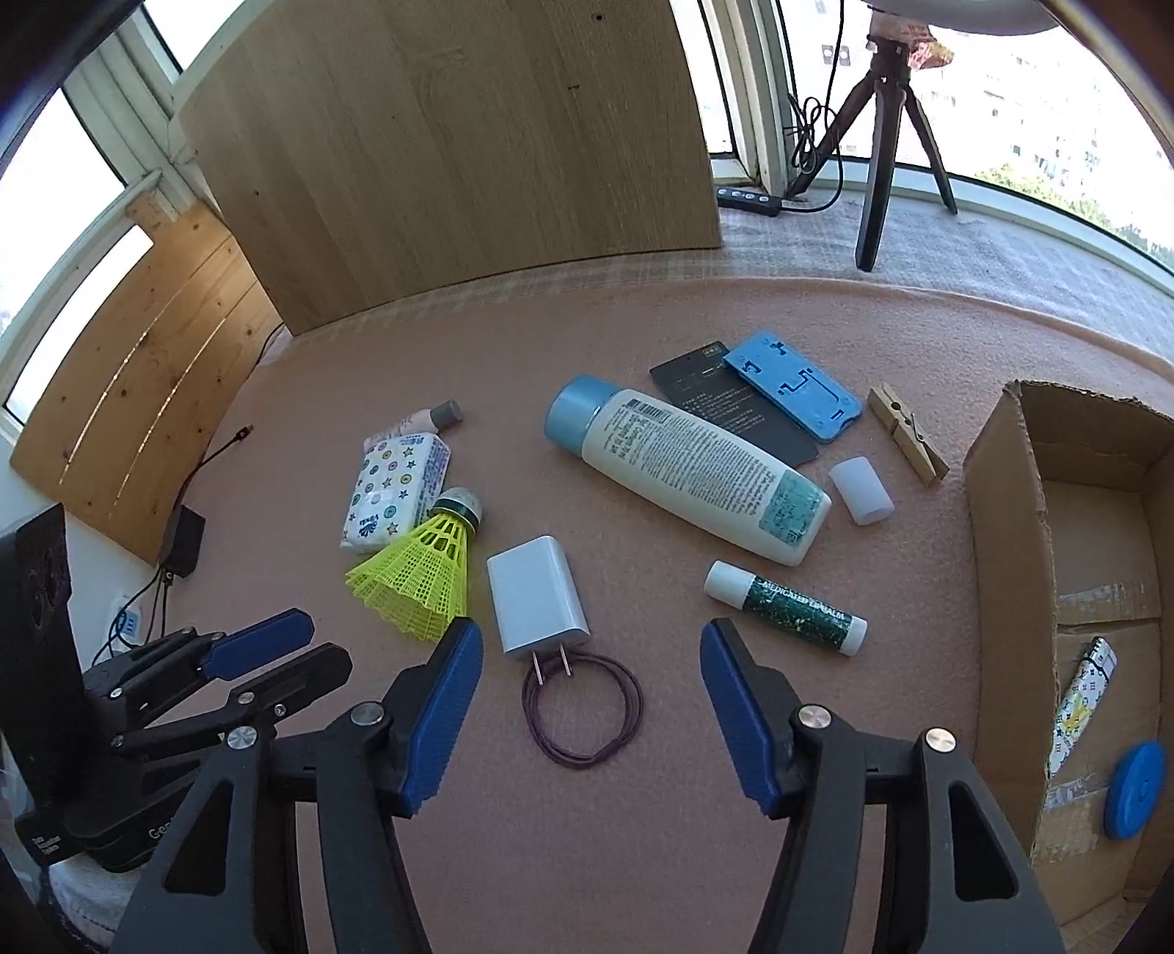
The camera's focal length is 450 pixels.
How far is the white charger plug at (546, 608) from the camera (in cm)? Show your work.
True span ≈ 3.7 cm
Edge pixels: (497, 624), (578, 598)
Span in the image = sqrt((578 - 497)^2 + (624 - 598)^2) = 85 px
Distance = focal length * true span / span in the image = 450 * 3.7 / 85 = 19.6 cm
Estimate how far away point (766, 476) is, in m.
0.181
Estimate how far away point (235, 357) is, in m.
0.477
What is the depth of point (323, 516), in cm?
29.2
